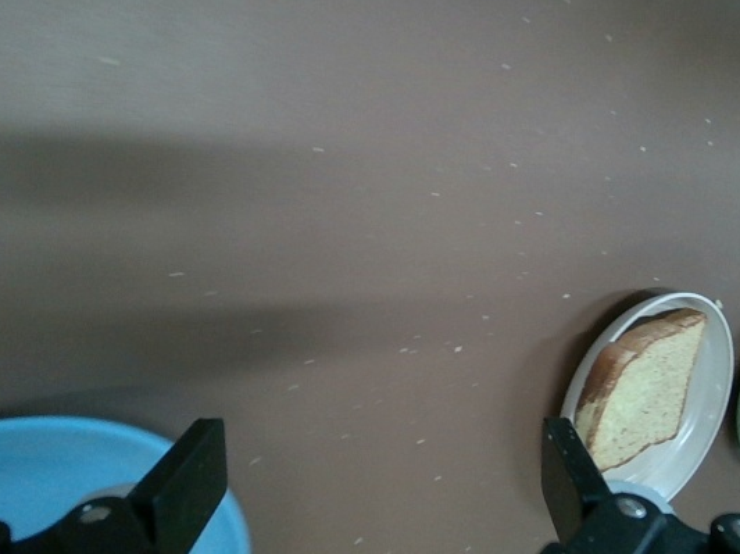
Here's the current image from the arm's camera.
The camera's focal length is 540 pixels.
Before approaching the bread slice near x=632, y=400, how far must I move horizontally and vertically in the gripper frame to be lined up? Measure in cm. You'd move 16.6 cm right and 8.5 cm down.
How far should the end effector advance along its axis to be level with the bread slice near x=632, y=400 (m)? I'd say 0.222 m.
